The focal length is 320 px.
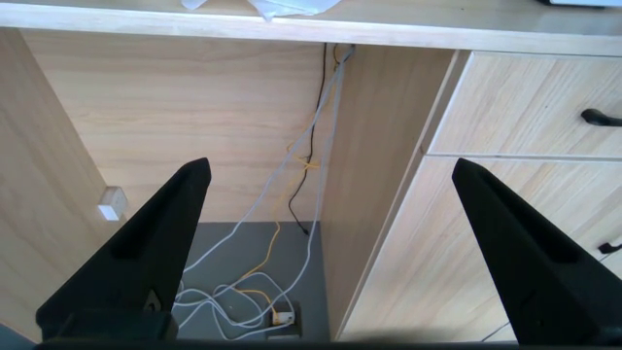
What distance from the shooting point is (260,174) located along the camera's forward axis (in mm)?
1033

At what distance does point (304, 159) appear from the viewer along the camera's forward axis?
0.982 meters

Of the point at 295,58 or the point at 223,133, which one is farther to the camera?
the point at 223,133

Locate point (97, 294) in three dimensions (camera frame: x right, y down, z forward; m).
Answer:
(-0.047, 0.024, 0.073)

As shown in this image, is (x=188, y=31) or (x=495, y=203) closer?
(x=495, y=203)

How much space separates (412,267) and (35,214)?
2.729 feet

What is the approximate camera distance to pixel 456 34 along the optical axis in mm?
289

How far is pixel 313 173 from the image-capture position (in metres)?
1.027

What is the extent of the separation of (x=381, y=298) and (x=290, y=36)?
551mm

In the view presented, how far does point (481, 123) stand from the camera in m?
0.370

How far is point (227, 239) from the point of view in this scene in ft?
3.792

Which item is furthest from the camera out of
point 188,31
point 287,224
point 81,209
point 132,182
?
point 287,224

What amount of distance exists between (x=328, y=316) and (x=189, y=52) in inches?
33.06

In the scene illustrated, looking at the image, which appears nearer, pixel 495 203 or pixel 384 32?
pixel 495 203

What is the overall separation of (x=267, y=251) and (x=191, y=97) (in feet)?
1.877

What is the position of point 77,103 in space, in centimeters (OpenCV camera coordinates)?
(-58.4, -21.3, 82.5)

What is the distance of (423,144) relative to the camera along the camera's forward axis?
39.9cm

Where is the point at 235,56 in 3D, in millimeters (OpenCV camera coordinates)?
(-163, -300, 747)

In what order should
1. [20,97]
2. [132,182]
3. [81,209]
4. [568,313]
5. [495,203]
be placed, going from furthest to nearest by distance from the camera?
[132,182]
[81,209]
[20,97]
[495,203]
[568,313]

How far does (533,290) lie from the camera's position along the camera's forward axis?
0.280ft

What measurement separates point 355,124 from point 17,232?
762 millimetres

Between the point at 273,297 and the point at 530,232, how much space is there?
3.356 feet

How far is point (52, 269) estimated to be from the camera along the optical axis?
81.7 centimetres
